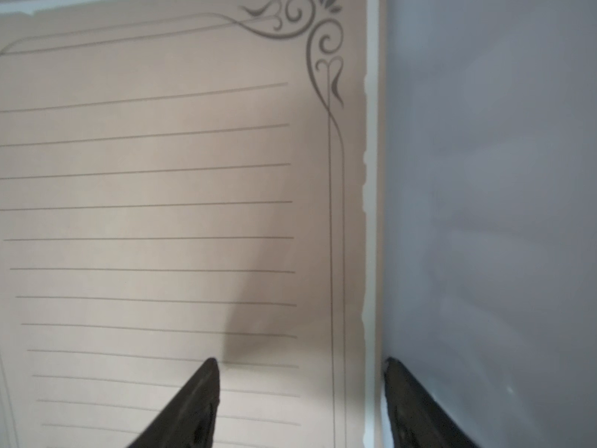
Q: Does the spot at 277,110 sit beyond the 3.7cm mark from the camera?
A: Yes
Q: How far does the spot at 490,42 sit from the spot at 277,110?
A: It comes to 6.3cm.
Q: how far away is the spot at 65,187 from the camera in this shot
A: Maybe 9.9cm.
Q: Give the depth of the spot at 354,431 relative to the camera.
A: It's 9.6cm away.
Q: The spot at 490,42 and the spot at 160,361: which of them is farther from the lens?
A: I'd go with the spot at 160,361.
